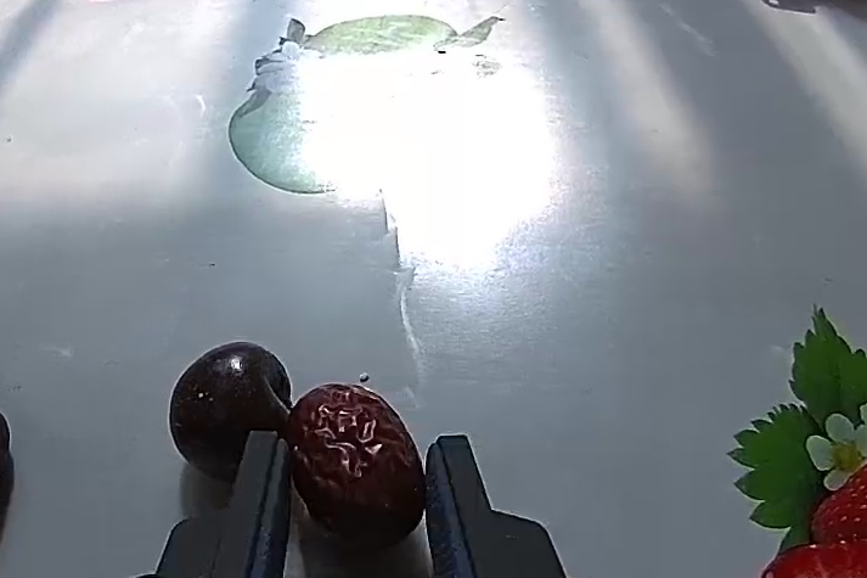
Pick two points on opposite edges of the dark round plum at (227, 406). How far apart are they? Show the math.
Physical size ≈ 2.6 cm
Edges: (178, 450), (280, 360)
Size in pixels = √((280 - 178)² + (450 - 360)²) = 136 px
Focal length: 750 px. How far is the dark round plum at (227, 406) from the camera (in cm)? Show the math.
Distance = focal length × physical size / size in pixels = 750 × 2.6 / 136 = 14.3 cm
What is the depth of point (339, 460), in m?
0.121
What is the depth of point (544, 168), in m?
0.186
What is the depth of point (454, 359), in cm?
15.3
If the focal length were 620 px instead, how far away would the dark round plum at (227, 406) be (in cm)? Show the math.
Distance = focal length × physical size / size in pixels = 620 × 2.6 / 136 = 11.9 cm
